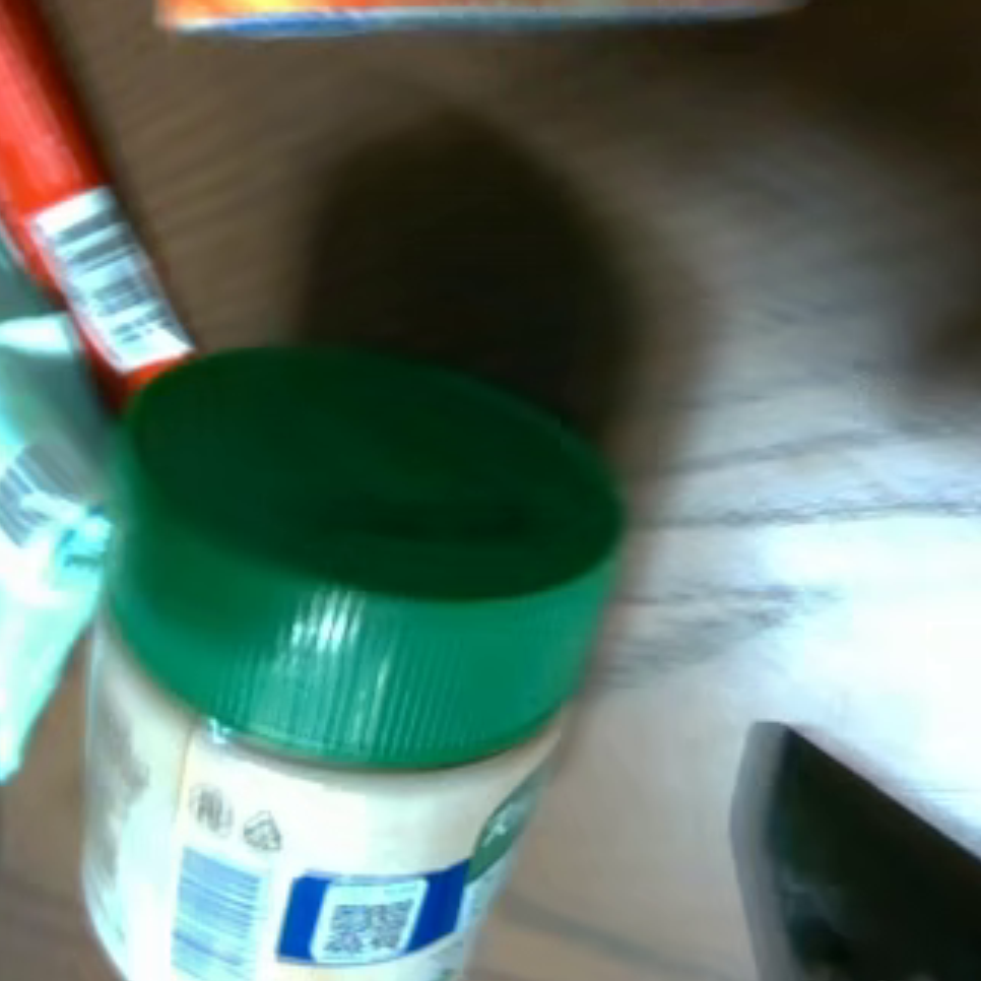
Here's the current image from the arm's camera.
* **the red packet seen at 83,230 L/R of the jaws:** left
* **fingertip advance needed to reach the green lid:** 1.7 centimeters
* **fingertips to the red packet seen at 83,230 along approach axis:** 10.5 centimeters
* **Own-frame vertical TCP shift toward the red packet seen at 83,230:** up
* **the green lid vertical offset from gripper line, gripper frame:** 2.4 centimeters up
